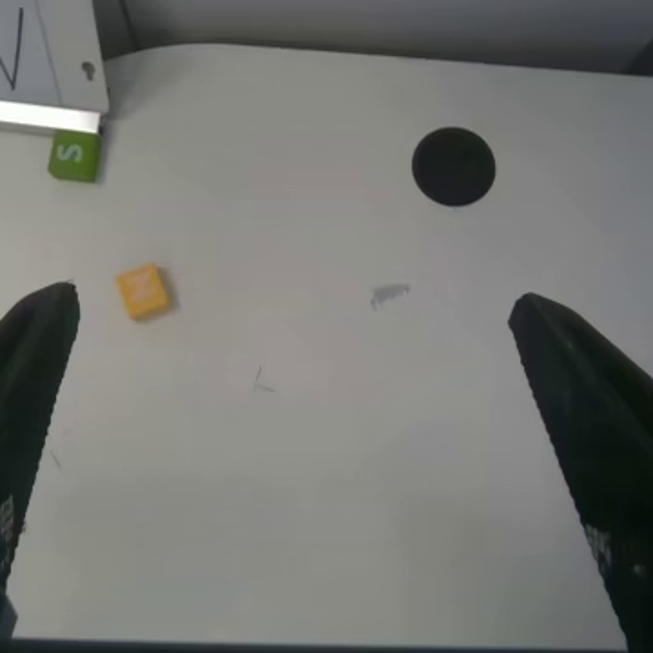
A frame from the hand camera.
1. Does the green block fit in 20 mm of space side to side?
no
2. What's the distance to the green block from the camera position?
405 mm
